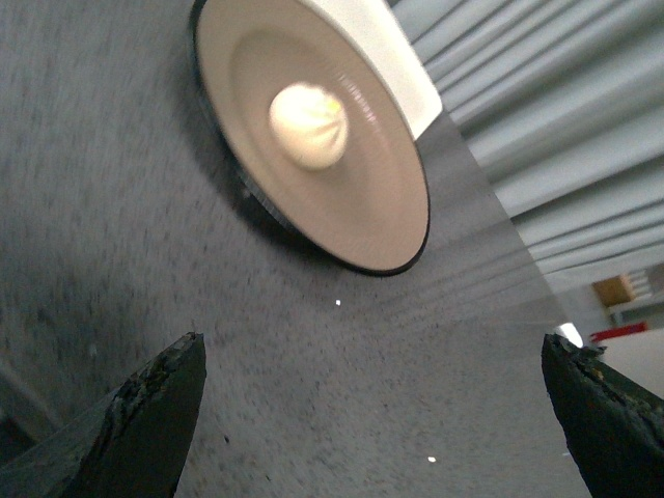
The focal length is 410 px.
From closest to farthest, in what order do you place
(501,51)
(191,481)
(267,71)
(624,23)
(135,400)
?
(135,400) < (191,481) < (267,71) < (624,23) < (501,51)

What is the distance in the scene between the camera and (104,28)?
23.0cm

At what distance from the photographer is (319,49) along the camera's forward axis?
12.50 inches

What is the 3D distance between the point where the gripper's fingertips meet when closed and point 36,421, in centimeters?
12.8

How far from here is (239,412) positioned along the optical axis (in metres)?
0.204

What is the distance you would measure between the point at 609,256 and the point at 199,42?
70.2 cm

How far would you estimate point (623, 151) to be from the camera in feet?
1.943

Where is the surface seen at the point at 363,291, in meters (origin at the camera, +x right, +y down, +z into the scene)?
(0.024, 0.028, 0.316)

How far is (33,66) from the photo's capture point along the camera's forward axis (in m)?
0.192

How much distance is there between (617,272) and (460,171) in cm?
33.6

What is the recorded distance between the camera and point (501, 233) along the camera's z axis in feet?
2.038

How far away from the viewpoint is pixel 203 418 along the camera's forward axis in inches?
7.48

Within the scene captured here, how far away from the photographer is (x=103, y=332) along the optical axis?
6.78 inches

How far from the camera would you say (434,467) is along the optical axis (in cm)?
30.1

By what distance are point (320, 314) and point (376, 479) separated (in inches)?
4.24

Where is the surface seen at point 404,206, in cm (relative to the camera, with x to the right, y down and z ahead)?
(5.6, -3.7, 32.6)

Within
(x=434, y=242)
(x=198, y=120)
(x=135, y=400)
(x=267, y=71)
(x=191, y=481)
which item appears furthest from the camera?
(x=434, y=242)

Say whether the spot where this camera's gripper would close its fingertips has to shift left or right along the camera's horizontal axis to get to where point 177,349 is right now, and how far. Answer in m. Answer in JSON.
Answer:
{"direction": "left", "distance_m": 0.042}

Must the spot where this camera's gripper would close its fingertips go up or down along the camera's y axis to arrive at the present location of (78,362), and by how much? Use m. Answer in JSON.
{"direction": "down", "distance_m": 0.020}

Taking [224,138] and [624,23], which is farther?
[624,23]

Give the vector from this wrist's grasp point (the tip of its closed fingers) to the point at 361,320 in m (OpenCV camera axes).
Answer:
(0.013, 0.026, 0.202)

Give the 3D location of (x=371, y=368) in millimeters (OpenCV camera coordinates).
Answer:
(28, 81, 290)

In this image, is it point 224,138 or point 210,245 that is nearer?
point 224,138

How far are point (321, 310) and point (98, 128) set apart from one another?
164 mm

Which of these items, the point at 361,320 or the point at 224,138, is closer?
the point at 224,138

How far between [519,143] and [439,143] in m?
0.173

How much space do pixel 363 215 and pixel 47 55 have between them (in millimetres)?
205
